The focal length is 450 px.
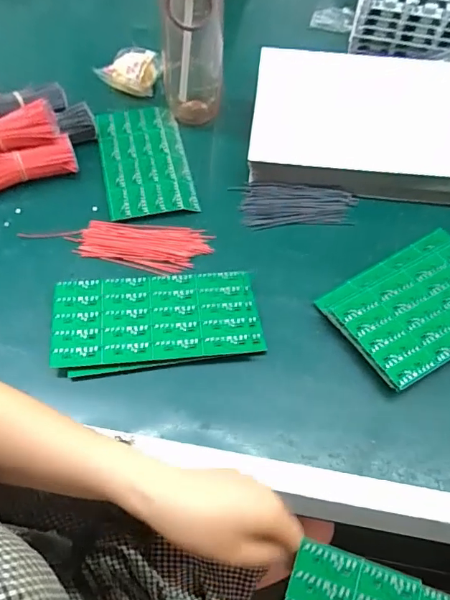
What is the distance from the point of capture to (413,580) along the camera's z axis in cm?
30.3

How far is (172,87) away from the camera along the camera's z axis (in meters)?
0.673

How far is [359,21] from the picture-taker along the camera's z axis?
2.405 ft

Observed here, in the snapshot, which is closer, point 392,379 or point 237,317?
point 392,379

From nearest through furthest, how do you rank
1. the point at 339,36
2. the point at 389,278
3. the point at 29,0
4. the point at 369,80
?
the point at 389,278 < the point at 369,80 < the point at 339,36 < the point at 29,0

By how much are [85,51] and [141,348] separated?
2.411 ft

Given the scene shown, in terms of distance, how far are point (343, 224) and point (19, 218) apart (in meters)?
0.379

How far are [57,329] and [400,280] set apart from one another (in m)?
0.351

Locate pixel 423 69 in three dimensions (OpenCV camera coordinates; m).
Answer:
(0.272, -0.304, 0.700)

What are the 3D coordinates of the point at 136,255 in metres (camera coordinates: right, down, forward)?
(-0.097, -0.043, 0.519)

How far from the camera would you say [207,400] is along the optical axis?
427 millimetres

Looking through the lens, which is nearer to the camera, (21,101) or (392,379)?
(392,379)

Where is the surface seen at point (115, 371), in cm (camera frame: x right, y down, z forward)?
(-10.5, 7.1, 42.8)

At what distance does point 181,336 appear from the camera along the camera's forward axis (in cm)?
44.6

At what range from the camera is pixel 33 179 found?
0.584 m

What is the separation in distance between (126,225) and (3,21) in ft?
2.128

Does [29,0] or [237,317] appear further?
[29,0]

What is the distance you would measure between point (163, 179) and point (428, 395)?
392 mm

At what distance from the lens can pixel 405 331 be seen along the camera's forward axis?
0.445 meters

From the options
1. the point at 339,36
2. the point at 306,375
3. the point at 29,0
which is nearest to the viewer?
the point at 306,375

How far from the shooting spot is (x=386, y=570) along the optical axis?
30.5 centimetres

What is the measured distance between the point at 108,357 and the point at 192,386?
0.085 metres

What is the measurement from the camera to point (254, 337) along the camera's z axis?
452 mm
